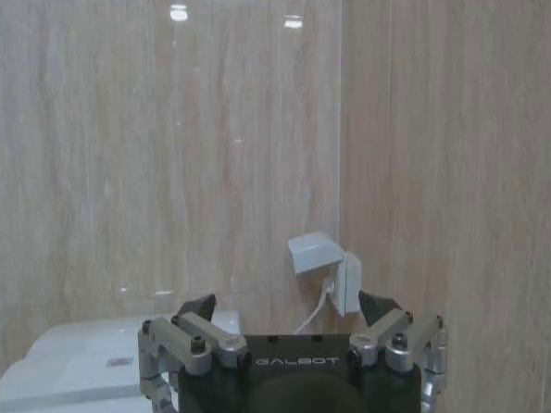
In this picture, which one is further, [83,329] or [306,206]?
[306,206]

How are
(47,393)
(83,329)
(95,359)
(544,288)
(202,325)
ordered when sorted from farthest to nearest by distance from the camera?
(83,329)
(95,359)
(47,393)
(544,288)
(202,325)

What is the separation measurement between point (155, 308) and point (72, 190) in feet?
0.95

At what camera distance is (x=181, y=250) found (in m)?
0.76

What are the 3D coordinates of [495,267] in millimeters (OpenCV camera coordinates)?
(239, 49, 323)

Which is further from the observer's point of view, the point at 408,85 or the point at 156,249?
the point at 156,249

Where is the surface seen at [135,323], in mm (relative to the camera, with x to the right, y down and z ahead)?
(-314, 197, 673)

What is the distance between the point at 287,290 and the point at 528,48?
62.0 cm

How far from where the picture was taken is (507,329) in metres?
0.31

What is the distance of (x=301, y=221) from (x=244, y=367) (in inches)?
26.37

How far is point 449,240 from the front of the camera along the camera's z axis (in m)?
0.39

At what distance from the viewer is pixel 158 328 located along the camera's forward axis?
5.80 inches

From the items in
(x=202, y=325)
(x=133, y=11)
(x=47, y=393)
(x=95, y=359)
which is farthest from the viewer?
(x=133, y=11)

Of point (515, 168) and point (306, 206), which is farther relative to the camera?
point (306, 206)

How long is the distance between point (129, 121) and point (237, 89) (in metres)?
0.27

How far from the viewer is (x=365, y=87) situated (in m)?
0.64

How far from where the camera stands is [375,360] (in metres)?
0.14

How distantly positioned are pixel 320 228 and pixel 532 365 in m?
0.54

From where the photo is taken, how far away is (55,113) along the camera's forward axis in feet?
2.30

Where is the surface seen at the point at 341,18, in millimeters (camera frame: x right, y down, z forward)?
(167, -360, 767)

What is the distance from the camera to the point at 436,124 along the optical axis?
419 mm

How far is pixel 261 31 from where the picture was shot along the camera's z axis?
74.6 centimetres

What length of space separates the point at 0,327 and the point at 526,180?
1.02 metres
